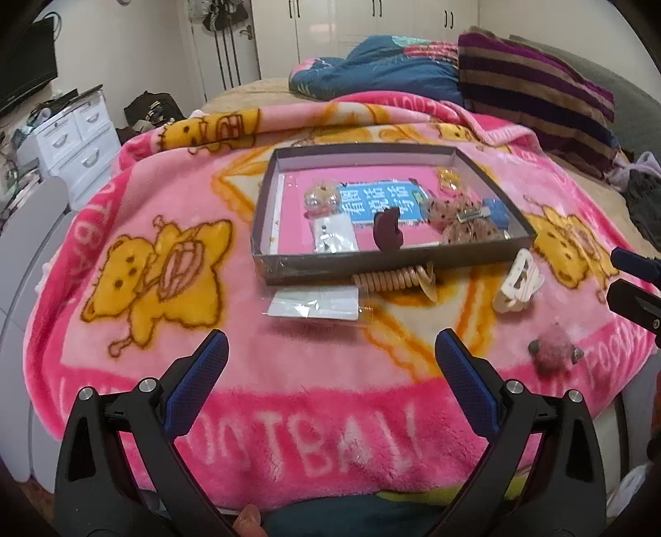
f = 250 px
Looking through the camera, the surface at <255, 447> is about 13.7 cm away.
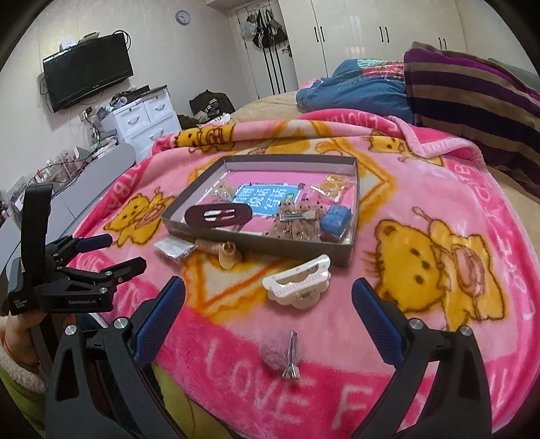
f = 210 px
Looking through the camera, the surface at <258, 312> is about 21.5 cm away.
